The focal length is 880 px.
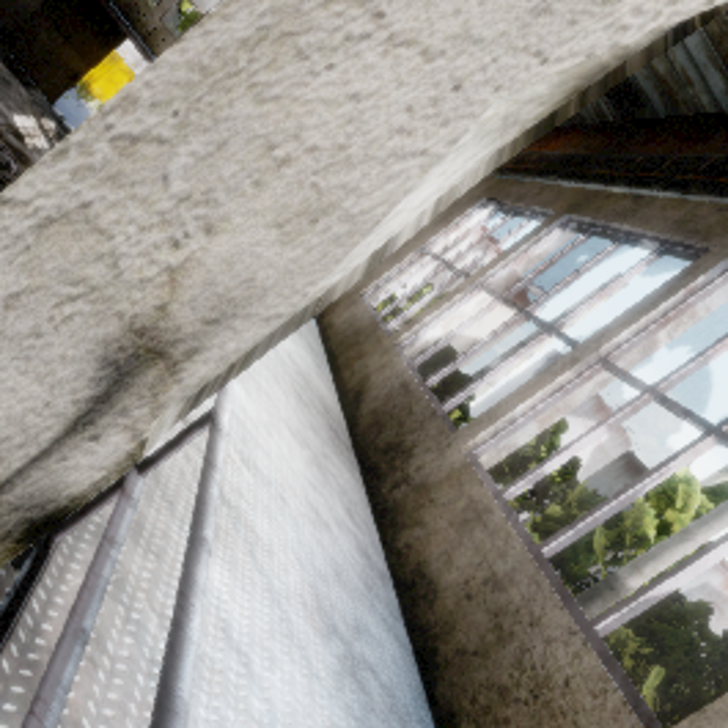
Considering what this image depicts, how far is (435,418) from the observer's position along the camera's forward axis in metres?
8.30

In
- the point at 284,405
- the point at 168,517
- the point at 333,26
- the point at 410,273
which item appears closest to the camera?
the point at 333,26

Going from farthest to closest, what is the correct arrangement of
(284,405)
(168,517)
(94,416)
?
(284,405) > (168,517) > (94,416)

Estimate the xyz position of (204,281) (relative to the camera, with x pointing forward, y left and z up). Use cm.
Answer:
(138, 26, 13)

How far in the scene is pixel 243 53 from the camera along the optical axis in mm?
1308

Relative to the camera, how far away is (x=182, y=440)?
2.06 m

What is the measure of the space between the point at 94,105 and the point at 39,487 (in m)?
46.5

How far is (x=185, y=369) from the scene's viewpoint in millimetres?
1409

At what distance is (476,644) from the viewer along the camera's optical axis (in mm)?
5058

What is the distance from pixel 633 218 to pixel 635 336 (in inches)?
102

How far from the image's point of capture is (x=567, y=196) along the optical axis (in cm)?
1187

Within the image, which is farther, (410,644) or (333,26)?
(410,644)

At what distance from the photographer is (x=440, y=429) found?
26.3 feet

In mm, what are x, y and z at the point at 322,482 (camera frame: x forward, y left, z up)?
(6432, 331, -867)

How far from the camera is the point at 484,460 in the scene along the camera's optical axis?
7.47m

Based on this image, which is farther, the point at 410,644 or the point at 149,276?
the point at 410,644

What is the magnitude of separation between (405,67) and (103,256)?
54 centimetres

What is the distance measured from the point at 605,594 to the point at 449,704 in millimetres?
8178

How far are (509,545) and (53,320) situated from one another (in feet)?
15.5

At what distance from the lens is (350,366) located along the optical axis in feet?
38.5

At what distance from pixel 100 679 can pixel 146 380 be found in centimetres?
109

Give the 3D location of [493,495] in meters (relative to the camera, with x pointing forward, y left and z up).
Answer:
(6.55, -0.90, -0.97)

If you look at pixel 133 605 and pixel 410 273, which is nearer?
pixel 133 605
